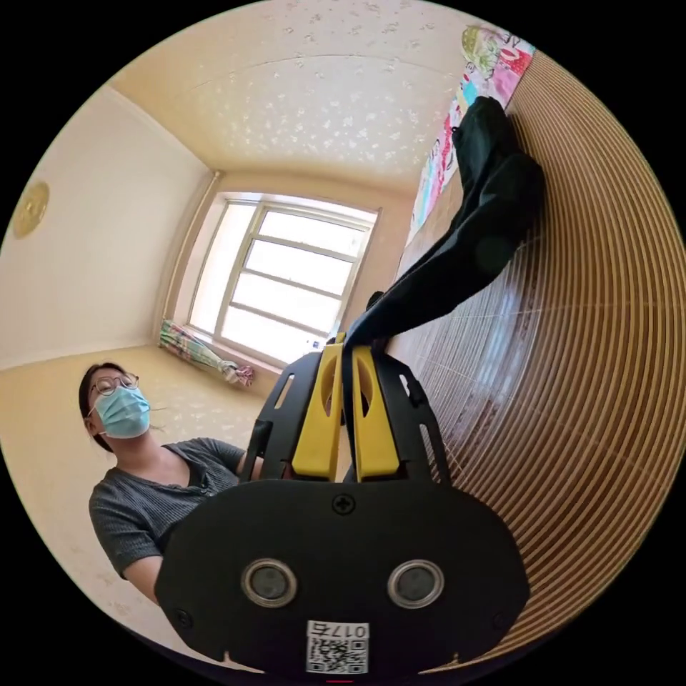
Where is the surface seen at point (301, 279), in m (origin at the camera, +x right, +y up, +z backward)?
(-0.406, 0.753, -2.039)

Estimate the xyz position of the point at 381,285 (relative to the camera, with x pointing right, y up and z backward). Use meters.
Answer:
(0.371, 0.585, -1.729)

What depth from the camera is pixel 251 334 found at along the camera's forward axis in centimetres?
214.4

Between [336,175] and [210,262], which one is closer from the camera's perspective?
[336,175]

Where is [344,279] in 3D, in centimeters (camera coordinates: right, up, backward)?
(4.9, 73.6, -199.1)

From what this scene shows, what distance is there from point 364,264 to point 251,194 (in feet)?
5.327

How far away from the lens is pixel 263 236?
2.024 m

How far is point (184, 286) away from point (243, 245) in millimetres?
940

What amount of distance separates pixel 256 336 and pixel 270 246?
1048 millimetres

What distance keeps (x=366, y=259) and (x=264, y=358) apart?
1470 millimetres

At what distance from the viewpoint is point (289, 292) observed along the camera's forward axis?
2.057 m

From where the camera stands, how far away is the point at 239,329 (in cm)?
215.7

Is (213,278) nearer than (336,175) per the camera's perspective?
No

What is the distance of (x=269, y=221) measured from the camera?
203.0 cm

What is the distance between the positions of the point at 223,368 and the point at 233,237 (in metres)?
1.625

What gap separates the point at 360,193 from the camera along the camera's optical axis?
1.656 meters

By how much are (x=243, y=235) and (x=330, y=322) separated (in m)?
1.572

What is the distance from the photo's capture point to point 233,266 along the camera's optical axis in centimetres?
206.6

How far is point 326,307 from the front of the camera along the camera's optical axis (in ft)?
6.627

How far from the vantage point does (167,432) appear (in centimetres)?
95.8
